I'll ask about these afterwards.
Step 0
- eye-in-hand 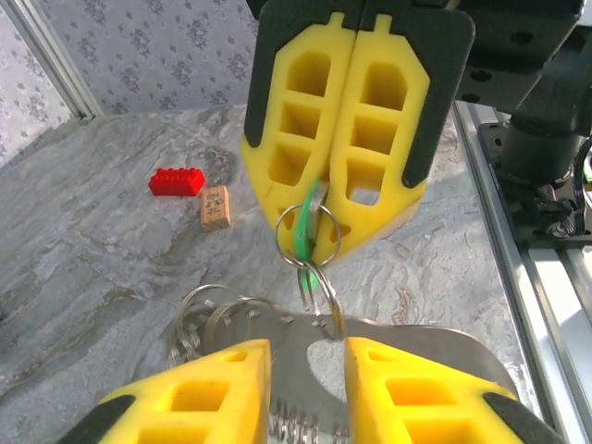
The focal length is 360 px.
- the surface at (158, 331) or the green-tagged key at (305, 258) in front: the green-tagged key at (305, 258)
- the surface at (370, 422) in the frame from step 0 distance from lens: 63 millimeters
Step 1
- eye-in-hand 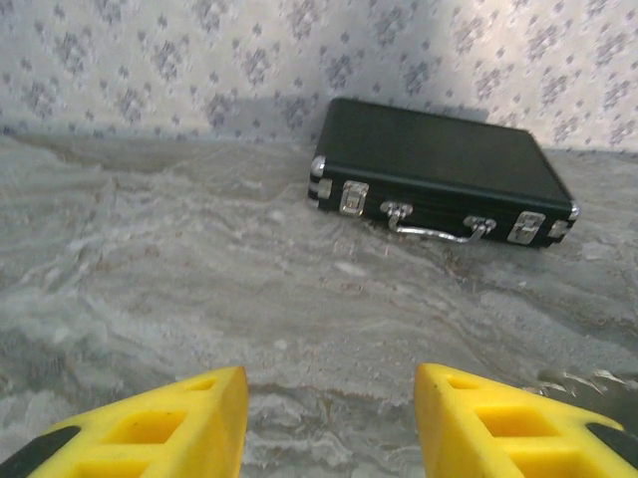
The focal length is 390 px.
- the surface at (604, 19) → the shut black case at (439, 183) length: 398 millimeters
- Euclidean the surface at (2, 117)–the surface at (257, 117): 347 millimeters
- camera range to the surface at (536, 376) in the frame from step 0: 246 millimeters
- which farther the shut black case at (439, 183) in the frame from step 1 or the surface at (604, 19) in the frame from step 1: the surface at (604, 19) in the frame from step 1
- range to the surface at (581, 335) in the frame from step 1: 377 millimeters
